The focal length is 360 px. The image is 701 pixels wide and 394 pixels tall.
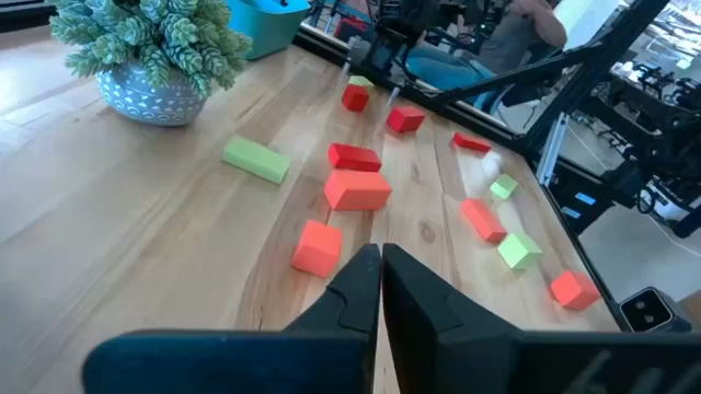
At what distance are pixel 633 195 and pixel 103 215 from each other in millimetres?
980

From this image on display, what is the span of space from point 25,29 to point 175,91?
22.2 cm

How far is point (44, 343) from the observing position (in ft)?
0.585

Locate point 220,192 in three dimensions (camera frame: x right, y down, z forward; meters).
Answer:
(-0.116, -0.007, 0.310)

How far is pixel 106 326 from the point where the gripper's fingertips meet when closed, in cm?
17.8

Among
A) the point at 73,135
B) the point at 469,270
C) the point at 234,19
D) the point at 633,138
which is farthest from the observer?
the point at 633,138

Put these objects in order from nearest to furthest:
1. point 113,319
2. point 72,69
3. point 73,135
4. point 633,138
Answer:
point 113,319 < point 72,69 < point 73,135 < point 633,138

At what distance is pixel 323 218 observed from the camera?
34.0cm

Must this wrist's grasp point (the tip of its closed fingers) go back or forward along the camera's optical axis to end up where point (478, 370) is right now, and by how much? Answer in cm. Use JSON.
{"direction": "back", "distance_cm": 6.6}

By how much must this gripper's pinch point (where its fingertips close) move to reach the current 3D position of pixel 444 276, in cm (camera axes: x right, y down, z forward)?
(8.0, 5.6, 23.9)

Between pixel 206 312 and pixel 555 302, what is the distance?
364 millimetres

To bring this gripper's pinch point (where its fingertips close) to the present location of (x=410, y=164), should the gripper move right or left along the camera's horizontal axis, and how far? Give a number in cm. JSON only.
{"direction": "right", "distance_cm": 7.1}

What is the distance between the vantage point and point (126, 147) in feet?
0.993

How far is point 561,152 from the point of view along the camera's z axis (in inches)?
30.54

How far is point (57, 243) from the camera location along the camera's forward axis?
0.714 ft

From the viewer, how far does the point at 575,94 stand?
681 millimetres

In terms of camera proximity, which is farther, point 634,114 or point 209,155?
point 634,114

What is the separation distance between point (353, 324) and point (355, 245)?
0.269 meters

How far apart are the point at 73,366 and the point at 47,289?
50 mm

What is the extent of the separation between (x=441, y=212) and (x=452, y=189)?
74 millimetres

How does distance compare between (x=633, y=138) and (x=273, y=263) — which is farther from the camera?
(x=633, y=138)

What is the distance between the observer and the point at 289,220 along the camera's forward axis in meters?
0.319

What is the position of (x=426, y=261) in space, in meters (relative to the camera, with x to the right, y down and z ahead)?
(0.074, 0.061, 0.355)

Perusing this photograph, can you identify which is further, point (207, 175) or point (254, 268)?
point (207, 175)

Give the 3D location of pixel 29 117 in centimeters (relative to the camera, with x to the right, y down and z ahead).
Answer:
(-26.0, -6.6, 28.2)

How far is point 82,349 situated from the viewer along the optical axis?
0.600 ft

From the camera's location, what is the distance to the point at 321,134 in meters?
0.462
